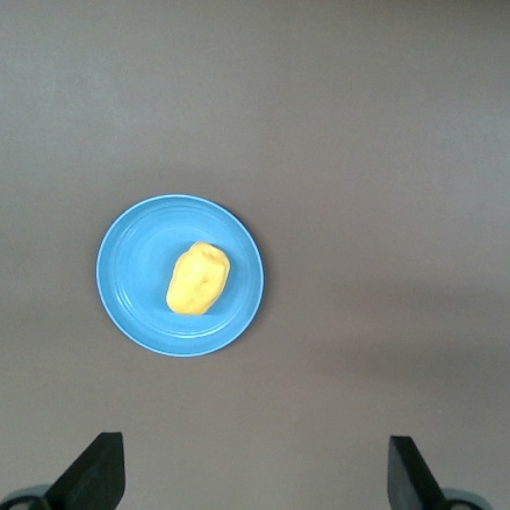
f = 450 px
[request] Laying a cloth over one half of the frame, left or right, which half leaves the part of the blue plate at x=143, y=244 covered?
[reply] left
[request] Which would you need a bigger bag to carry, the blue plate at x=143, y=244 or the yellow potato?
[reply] the blue plate
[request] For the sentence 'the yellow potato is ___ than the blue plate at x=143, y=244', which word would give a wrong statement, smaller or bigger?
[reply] bigger
